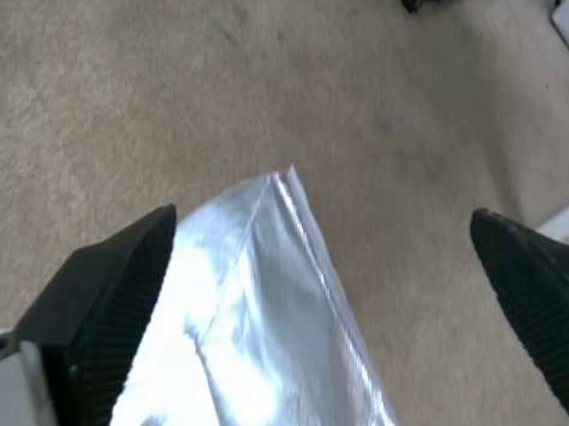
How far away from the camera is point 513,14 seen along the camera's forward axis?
1015 millimetres

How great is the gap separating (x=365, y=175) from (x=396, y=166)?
75mm

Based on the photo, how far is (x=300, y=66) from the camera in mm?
666

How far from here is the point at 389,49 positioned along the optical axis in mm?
778

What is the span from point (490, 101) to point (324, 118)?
441 millimetres

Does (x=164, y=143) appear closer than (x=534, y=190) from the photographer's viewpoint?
Yes

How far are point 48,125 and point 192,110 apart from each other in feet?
0.574

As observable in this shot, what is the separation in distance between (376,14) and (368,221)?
40.1 centimetres

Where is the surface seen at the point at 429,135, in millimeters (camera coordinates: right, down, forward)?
(272, -110, 723)

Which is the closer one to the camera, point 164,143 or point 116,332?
point 116,332

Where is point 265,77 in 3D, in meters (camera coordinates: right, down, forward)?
(-0.030, -0.164, 0.622)

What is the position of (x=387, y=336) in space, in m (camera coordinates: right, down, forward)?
(0.136, 0.123, 0.513)

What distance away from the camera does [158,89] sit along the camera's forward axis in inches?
20.98

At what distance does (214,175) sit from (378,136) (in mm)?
310

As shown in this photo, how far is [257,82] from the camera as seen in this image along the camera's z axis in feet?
2.003

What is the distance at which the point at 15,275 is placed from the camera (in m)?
0.382

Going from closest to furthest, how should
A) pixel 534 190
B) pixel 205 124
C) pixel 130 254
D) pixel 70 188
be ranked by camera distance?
pixel 130 254 < pixel 70 188 < pixel 205 124 < pixel 534 190

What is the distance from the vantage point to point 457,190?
0.693 m

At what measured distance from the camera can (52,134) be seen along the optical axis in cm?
45.1

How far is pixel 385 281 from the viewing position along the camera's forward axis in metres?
0.549

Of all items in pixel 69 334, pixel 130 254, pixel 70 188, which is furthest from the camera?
pixel 70 188

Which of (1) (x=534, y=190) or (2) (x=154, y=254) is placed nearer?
(2) (x=154, y=254)

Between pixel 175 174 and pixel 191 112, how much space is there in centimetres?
8.3
